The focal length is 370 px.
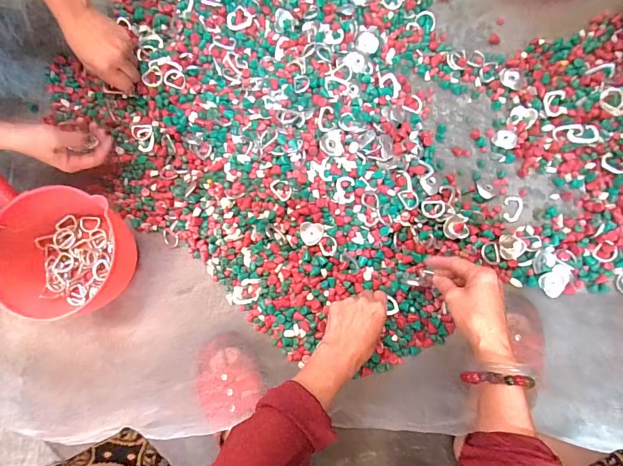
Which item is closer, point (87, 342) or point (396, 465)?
point (396, 465)

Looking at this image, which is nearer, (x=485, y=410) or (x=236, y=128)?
(x=485, y=410)

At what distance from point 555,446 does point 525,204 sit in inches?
13.01

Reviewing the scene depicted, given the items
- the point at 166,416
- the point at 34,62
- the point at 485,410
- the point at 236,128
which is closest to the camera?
the point at 485,410

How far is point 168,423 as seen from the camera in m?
0.50

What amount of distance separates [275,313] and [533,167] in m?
0.46

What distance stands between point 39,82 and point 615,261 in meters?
0.99

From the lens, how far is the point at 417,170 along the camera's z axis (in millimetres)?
575

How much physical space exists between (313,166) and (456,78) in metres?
0.28

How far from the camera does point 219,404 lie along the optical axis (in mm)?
512

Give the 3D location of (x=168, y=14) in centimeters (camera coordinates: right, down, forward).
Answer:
(-24.5, -37.6, 63.9)

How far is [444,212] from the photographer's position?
1.811 ft

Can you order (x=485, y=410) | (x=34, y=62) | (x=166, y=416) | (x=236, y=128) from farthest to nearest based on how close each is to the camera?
(x=34, y=62) → (x=236, y=128) → (x=166, y=416) → (x=485, y=410)

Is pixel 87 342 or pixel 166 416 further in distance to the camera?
pixel 87 342

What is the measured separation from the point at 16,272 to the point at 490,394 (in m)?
0.64

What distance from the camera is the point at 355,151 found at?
54.8 centimetres

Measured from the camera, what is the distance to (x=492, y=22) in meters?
0.61

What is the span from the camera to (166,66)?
0.61m

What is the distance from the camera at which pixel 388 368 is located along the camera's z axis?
0.53 meters

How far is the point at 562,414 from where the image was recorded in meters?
0.47

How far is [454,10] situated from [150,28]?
51.4cm

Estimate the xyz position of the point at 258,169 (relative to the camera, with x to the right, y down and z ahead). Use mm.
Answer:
(-78, -95, 555)

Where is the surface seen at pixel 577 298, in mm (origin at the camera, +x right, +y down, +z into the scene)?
(375, 93, 524)
